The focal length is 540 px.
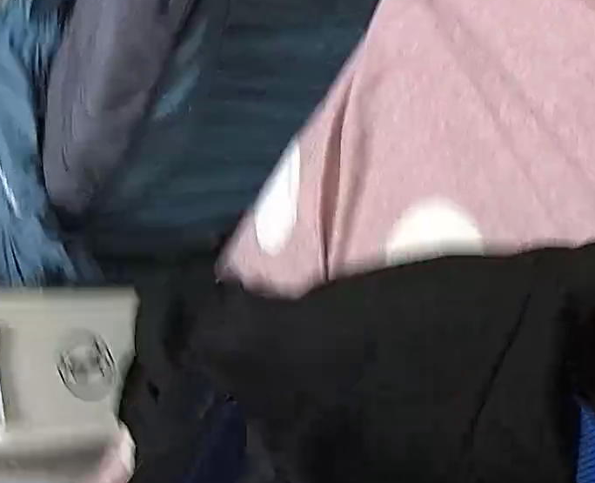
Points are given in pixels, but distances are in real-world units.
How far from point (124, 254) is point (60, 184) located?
0.299 metres

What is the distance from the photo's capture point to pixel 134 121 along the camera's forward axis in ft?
2.866

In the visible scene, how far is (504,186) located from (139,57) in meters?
0.641

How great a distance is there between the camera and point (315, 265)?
317 millimetres

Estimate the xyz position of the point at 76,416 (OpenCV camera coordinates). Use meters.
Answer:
(-0.536, 0.394, 1.129)

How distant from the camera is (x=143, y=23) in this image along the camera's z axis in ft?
2.116

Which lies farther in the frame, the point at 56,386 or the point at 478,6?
the point at 56,386

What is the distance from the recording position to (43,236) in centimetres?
124.4

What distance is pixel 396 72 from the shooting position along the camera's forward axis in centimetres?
27.3

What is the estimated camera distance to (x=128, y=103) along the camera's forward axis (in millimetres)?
825

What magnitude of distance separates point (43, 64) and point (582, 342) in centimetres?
147.3

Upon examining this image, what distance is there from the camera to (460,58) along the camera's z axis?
23.8cm

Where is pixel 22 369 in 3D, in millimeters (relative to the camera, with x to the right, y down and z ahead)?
(-650, 279, 1090)

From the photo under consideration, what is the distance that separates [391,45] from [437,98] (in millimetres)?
49

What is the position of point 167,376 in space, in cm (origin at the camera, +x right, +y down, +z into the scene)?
(-8.9, 8.8, 34.1)

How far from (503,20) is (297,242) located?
183mm

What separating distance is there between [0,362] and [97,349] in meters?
0.253

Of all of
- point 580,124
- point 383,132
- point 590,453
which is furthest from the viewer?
point 383,132

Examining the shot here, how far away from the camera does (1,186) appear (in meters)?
1.278

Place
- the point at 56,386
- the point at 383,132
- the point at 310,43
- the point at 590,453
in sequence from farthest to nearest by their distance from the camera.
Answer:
the point at 56,386 → the point at 310,43 → the point at 383,132 → the point at 590,453

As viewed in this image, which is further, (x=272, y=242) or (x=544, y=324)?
(x=272, y=242)

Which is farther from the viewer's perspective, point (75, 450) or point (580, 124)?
point (75, 450)

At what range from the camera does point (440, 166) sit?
0.248 meters
